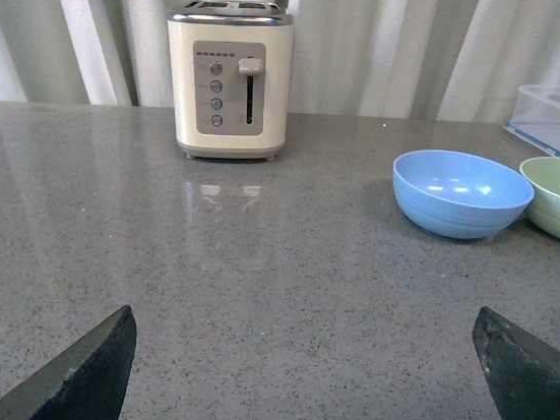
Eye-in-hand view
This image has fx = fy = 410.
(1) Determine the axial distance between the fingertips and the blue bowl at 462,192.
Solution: 0.357 meters
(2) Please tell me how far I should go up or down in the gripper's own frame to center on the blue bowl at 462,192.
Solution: down by 0.123 meters
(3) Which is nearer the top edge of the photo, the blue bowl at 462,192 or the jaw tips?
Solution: the blue bowl at 462,192
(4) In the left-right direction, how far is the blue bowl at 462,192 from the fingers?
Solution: right by 0.226 meters
